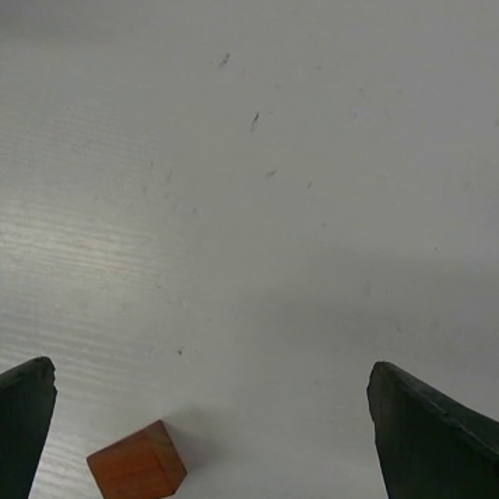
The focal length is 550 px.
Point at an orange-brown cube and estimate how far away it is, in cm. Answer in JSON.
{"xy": [137, 464], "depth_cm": 23.7}
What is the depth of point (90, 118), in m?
0.282
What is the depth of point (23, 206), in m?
0.280
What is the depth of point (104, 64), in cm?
28.4
